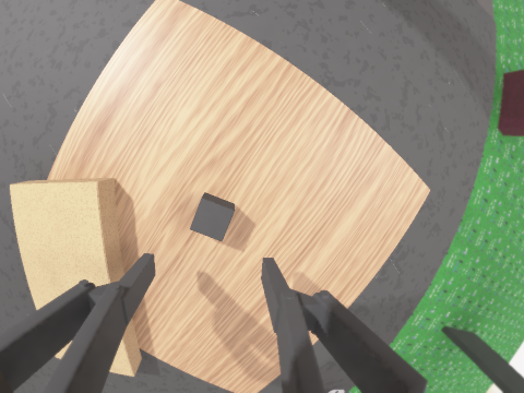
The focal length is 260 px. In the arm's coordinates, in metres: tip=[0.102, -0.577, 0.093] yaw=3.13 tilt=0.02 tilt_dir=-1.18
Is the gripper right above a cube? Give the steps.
Cube: pixel (213, 216)
Where the gripper would land: (212, 243)
Offset right in the picture ≈ 0.002 m
Offset up in the picture ≈ 0.025 m
Picture right, in the arm's axes = (cos(yaw), sin(yaw)) = (cos(3.13), sin(3.13)) = (-1.000, 0.012)
Picture up, in the arm's axes = (-sin(yaw), cos(yaw)) = (-0.012, -1.000)
Move = offset right × picture right + offset up × picture up = 0.002 × (-1.000, 0.012) + 0.025 × (-0.012, -1.000) = (-0.002, -0.025) m
New position = tip + move = (0.102, -0.577) + (-0.002, -0.025) = (0.100, -0.602) m
Distance to move = √((-0.002)² + (-0.025)²) = 0.025 m
Lined up (within 0.02 m)? 0.025 ≥ 0.02, so no
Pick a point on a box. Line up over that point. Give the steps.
Box: pixel (71, 245)
Where the gripper would land: (212, 243)
Offset right in the picture ≈ -0.096 m
Offset up in the picture ≈ 0.003 m
Picture right, in the arm's axes = (cos(yaw), sin(yaw)) = (cos(3.13), sin(3.13)) = (-1.000, 0.012)
Picture up, in the arm's axes = (-sin(yaw), cos(yaw)) = (-0.012, -1.000)
Move = offset right × picture right + offset up × picture up = -0.096 × (-1.000, 0.012) + 0.003 × (-0.012, -1.000) = (0.096, -0.004) m
New position = tip + move = (0.102, -0.577) + (0.096, -0.004) = (0.198, -0.581) m
Distance to move = √(0.096² + (-0.004)²) = 0.096 m
Already lined up (within 0.02 m)? 0.096 ≥ 0.02, so no
